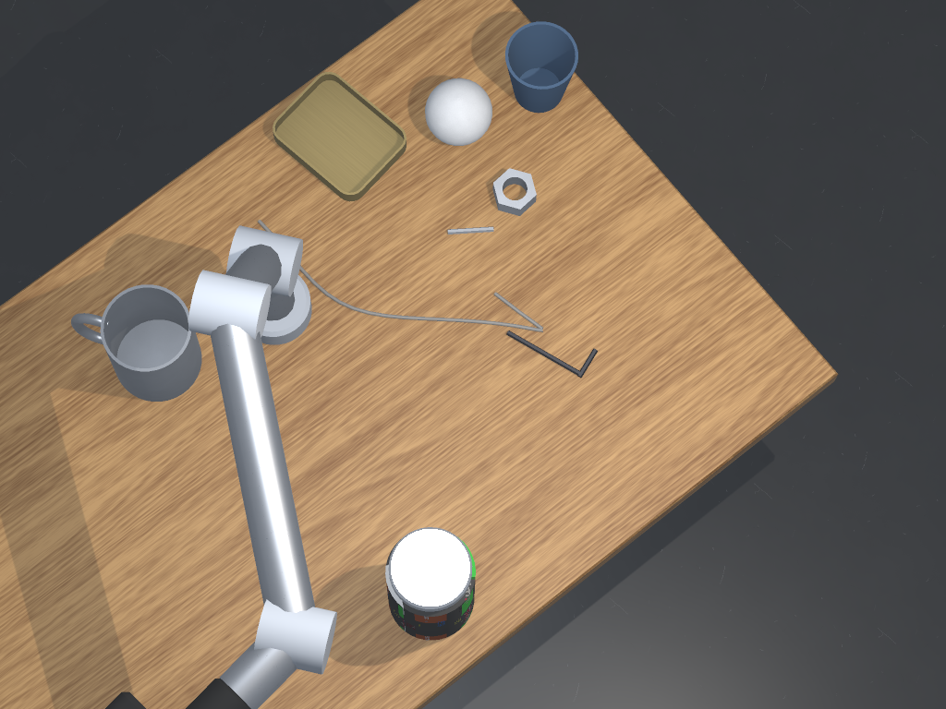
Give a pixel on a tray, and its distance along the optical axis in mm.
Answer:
(339,136), 2585 mm

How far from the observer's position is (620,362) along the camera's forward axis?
2524 millimetres

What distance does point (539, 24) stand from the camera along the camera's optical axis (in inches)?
99.60

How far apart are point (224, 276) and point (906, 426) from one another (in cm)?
126.5

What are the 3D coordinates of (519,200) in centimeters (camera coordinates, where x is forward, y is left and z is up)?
(254.9, -4.6, 15.1)

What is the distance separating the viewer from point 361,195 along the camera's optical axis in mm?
2565

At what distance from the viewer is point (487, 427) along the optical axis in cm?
250.4

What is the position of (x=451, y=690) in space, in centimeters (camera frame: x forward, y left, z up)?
(313.6, 2.6, -40.7)

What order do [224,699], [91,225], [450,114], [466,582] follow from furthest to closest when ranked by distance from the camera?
[91,225]
[450,114]
[466,582]
[224,699]

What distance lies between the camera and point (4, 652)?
243.8 centimetres

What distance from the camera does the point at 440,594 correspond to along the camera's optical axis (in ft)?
7.582

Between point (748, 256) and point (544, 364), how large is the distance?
2.740ft

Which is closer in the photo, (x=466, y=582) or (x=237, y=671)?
(x=237, y=671)

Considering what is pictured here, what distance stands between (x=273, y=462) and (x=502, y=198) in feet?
1.538

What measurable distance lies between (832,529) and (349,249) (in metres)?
0.914

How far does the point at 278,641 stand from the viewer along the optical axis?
2.170 m

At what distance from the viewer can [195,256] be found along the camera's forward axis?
100.45 inches

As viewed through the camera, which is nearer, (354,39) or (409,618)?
(409,618)
